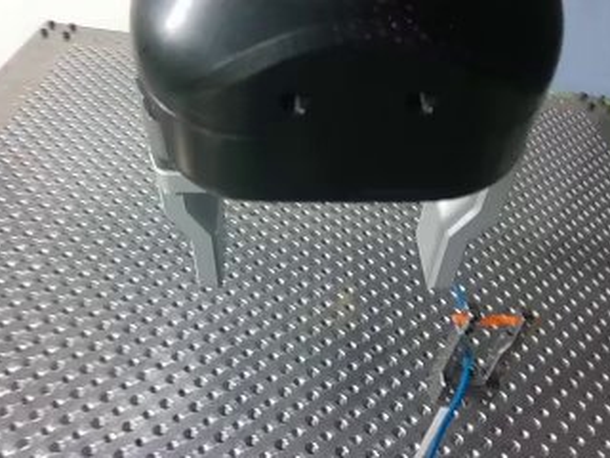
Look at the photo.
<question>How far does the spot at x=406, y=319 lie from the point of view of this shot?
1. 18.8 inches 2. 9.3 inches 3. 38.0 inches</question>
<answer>1.</answer>
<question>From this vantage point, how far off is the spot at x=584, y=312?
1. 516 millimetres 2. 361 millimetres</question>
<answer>1.</answer>
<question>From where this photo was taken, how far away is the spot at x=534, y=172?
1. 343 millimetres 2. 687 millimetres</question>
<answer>2.</answer>
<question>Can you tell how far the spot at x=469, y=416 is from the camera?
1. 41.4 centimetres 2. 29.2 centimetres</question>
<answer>1.</answer>
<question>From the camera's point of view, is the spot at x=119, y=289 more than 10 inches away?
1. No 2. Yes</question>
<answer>2.</answer>
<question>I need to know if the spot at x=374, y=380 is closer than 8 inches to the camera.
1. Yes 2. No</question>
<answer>2.</answer>
